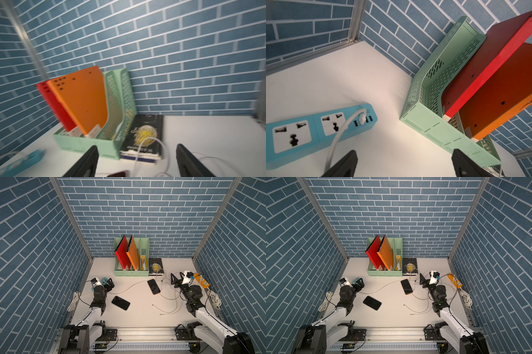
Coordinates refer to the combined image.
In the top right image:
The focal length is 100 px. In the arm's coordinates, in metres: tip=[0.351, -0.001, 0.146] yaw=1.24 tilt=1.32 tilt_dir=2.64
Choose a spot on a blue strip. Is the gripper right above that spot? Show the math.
Blue strip: at (316, 130)
Spot straight below the gripper: (361, 175)
Gap right in the picture ≈ -0.093 m
Gap up in the picture ≈ 0.042 m
Picture right, in the arm's axes = (cos(yaw), sin(yaw)) = (cos(1.24), sin(1.24)) = (0.325, 0.946)
Picture up, in the arm's axes = (-sin(yaw), cos(yaw)) = (-0.946, 0.325)
Move = gap right * picture right + gap up * picture up = -0.093 * (0.325, 0.946) + 0.042 * (-0.946, 0.325) = (-0.070, -0.074) m
Target = tip + move = (0.351, -0.001) + (-0.070, -0.074) = (0.281, -0.075) m
Distance to move = sqrt((-0.070)^2 + (-0.074)^2) = 0.102 m
Lined up (within 0.02 m)? 0.102 >= 0.02, so no
